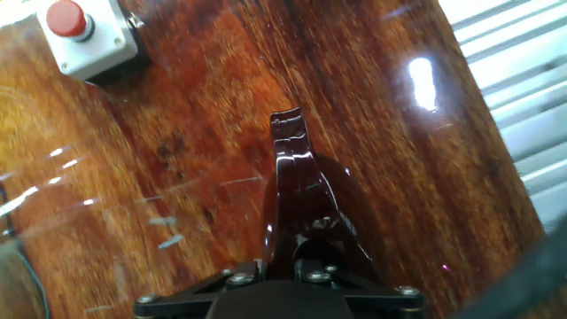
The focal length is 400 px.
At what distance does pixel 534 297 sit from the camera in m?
0.439

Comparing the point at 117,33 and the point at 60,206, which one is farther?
the point at 60,206

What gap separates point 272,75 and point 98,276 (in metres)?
0.300

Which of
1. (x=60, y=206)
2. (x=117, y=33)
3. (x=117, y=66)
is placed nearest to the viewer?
(x=117, y=33)

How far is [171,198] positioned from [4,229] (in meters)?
0.195

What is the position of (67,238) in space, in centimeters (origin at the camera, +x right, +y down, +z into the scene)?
(-24.8, 9.4, 45.6)

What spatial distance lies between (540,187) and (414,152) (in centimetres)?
14.3

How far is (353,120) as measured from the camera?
451 millimetres

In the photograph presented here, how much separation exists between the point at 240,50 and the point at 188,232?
21.5cm

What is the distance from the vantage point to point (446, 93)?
1.473ft

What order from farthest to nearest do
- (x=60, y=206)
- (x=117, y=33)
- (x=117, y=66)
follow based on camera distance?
(x=60, y=206), (x=117, y=66), (x=117, y=33)

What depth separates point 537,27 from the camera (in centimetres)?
45.0

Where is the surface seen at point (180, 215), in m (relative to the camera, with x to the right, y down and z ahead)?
(-0.120, 0.068, 0.453)

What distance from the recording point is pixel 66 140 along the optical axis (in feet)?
1.509

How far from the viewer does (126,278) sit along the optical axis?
45.3 cm

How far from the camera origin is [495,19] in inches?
17.77

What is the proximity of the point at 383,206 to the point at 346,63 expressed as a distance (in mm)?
166

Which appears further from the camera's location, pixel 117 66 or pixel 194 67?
pixel 194 67

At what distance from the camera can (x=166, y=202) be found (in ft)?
1.489

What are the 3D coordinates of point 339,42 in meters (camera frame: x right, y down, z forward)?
(0.061, -0.128, 0.454)

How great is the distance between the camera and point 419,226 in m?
0.445

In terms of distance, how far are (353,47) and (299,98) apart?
0.085 m
